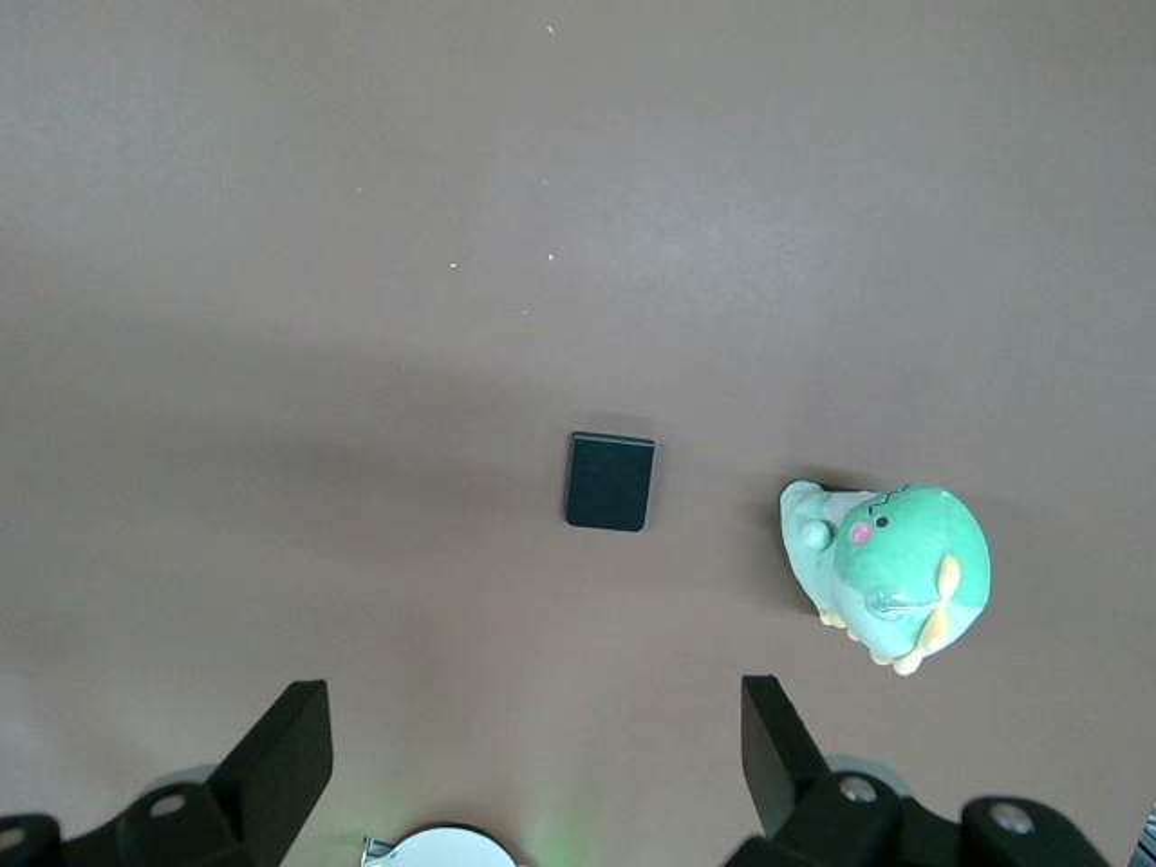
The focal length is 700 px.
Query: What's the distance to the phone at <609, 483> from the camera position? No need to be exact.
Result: Looks like 24in.
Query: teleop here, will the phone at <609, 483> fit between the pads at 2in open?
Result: no
